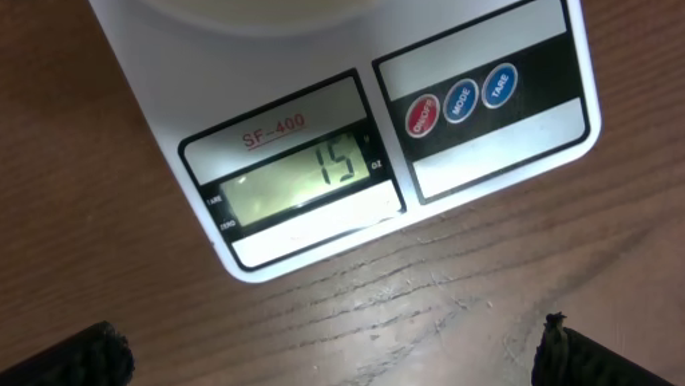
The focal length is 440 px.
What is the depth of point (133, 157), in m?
0.173
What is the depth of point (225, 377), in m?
0.194
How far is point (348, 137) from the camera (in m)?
0.154
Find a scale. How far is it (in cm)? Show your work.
Pixel: (329, 213)
Endpoints: (147, 121), (602, 121)
Size in pixels = 602 − 147 = 455 px
Physical size ≈ 16.2 cm
Depth = focal length × physical size ÷ size in pixels = 440 × 16.2 ÷ 455 = 15.7 cm
